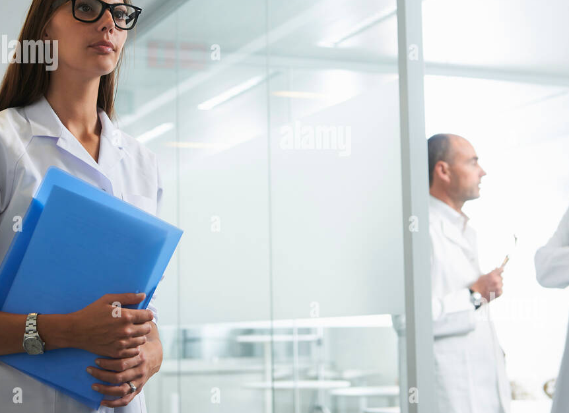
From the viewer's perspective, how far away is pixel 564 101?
3.59 meters

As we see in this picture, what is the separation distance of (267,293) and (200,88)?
3.17 feet

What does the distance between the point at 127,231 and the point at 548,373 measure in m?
2.53

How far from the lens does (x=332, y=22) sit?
2.70 m

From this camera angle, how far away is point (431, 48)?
11.4ft

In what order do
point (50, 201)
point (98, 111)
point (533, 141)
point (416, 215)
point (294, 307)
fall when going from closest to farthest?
point (50, 201), point (98, 111), point (416, 215), point (294, 307), point (533, 141)

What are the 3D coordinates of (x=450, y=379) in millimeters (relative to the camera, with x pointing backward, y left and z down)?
(-2437, -511, 530)

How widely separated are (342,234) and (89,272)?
1471 millimetres

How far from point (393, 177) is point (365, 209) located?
0.51 feet

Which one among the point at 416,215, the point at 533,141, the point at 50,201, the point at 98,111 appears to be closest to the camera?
the point at 50,201

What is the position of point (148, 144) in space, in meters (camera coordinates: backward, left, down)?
(-3.58, 0.61, -0.28)

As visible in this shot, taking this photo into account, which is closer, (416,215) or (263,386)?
(416,215)

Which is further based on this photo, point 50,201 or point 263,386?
point 263,386

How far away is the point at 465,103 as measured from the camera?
3305 millimetres

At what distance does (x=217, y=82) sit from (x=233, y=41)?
190 millimetres

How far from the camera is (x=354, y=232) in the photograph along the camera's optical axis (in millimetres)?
2515

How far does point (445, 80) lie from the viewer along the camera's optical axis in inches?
132

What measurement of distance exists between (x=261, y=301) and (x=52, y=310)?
5.74ft

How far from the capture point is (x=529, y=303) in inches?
121

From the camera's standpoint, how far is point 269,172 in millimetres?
2840

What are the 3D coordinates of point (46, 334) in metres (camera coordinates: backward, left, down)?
(-1.16, 0.34, 0.18)

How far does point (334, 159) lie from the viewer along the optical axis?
2567 millimetres

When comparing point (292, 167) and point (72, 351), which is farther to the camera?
point (292, 167)
